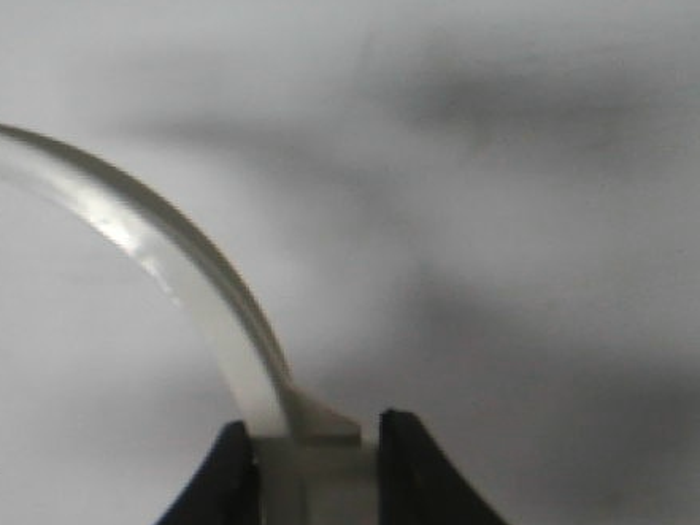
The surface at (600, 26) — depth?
0.191 metres.

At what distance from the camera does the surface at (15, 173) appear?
0.106 metres.

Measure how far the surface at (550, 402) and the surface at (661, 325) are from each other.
0.033 metres.

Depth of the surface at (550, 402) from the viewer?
0.201 metres.

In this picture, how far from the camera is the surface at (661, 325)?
0.199 metres.

